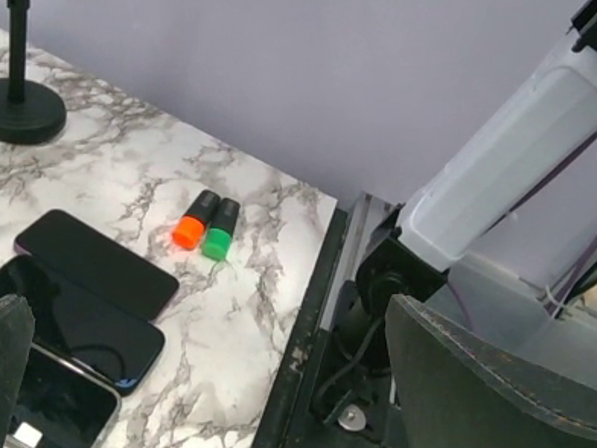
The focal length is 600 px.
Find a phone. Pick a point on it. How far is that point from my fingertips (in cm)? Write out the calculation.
Where the fingertips would meet: at (207, 310), depth ≈ 14.9 cm
Phone: at (105, 268), depth ≈ 54.7 cm
Forward = object depth - fingertip depth = 54.7 - 14.9 = 39.8 cm
Right of the fingertips ≈ -11.1 cm
Down from the fingertips ≈ 1.3 cm
Distance = sqrt(forward^2 + right^2 + down^2) = sqrt(39.8^2 + (-11.1)^2 + 1.3^2) = 41.3 cm
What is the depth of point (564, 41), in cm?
39.1
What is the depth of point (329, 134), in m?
0.808
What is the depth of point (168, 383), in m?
0.488
